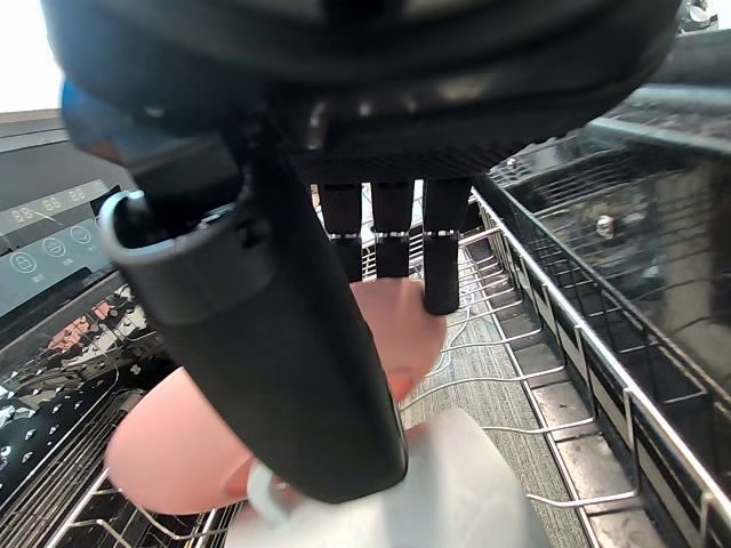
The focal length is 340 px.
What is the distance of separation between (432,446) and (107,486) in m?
0.24

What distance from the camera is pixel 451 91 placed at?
1.90 inches

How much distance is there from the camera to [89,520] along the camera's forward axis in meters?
0.22

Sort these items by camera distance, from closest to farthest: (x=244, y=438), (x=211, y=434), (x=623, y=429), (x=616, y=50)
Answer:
(x=616, y=50) → (x=244, y=438) → (x=211, y=434) → (x=623, y=429)

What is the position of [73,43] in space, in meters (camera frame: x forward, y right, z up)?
(0.040, -0.035, 0.028)

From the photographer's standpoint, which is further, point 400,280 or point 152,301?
point 400,280

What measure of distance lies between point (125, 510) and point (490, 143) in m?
0.33

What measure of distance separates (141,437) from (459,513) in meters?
0.11

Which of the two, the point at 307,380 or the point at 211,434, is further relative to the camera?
the point at 211,434

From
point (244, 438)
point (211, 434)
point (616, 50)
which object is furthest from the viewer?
point (211, 434)

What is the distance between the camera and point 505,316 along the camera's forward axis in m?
0.34

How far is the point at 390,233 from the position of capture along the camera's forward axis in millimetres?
137

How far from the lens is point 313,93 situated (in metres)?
0.05

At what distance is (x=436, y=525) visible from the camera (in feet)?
0.40

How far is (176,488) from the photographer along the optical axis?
110mm

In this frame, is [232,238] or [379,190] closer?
[232,238]

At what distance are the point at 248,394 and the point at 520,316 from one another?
0.32 m

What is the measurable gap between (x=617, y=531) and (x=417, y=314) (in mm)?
166

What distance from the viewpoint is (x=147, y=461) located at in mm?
109

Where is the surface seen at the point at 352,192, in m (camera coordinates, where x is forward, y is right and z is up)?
(0.122, -0.006, 0.030)

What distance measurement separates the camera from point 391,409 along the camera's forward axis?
0.267 feet

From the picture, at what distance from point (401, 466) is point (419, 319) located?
0.06 meters

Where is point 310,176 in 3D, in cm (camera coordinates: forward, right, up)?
(8.0, -1.4, 2.3)
